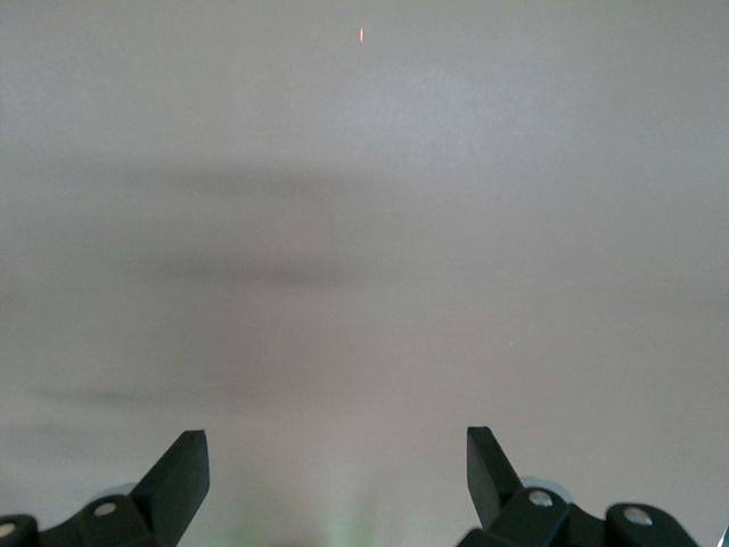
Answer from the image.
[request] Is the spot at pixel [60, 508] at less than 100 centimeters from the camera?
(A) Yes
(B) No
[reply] (A) Yes
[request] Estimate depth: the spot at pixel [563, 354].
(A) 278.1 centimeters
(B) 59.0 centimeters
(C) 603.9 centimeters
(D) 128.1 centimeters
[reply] (B) 59.0 centimeters
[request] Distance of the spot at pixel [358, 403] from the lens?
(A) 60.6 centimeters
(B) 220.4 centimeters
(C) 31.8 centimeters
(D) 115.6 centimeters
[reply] (A) 60.6 centimeters
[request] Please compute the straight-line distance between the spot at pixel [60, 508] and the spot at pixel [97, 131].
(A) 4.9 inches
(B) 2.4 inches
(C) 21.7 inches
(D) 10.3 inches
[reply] (C) 21.7 inches
